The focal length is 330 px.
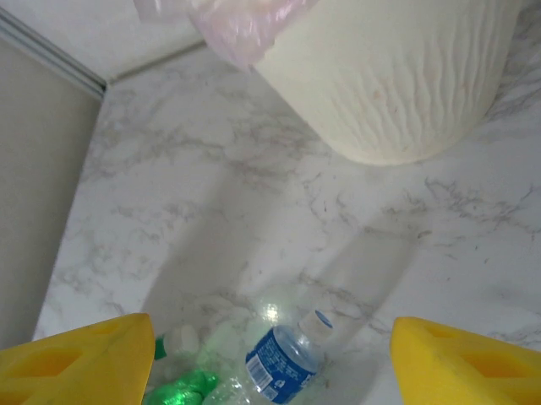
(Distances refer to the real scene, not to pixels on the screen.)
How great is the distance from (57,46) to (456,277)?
90.0 cm

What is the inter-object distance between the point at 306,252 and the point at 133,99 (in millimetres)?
550

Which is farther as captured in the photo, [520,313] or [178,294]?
[178,294]

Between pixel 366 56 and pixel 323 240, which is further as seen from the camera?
pixel 323 240

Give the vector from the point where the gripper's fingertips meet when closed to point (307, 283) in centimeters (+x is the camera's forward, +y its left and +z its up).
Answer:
(30.2, -4.3, -5.8)

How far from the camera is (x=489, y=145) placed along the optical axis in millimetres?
344

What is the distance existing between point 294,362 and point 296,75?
25.6 centimetres

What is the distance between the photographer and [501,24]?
239 mm

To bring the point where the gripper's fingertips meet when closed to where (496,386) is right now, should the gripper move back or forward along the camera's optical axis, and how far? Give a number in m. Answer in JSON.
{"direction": "back", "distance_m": 0.036}

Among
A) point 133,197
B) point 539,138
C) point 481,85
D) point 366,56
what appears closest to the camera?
point 366,56

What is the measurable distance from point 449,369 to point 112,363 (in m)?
0.07

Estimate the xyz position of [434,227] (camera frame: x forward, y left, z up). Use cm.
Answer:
(34.6, -17.2, -2.3)

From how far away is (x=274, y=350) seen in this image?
1.059ft

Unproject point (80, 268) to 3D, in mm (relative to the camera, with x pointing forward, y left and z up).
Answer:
(622, 357, -120)

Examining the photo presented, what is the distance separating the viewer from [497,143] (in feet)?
1.12

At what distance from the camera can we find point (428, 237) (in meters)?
0.35

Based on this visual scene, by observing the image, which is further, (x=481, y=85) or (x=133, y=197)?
(x=133, y=197)

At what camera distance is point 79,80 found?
81.0 cm

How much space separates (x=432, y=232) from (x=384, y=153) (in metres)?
0.10

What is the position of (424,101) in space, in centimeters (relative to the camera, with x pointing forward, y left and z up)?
(27.0, -12.6, 8.5)

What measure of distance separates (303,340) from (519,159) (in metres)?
0.28

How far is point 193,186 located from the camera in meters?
0.54

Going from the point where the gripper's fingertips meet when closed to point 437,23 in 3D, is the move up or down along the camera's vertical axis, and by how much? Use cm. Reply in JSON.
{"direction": "up", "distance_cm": 14.7}

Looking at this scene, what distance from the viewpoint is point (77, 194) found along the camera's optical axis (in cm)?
71.4

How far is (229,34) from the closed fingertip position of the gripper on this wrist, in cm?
18.4

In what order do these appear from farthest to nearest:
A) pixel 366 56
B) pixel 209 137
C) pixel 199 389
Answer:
pixel 209 137, pixel 199 389, pixel 366 56

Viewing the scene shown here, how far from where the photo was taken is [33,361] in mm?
68
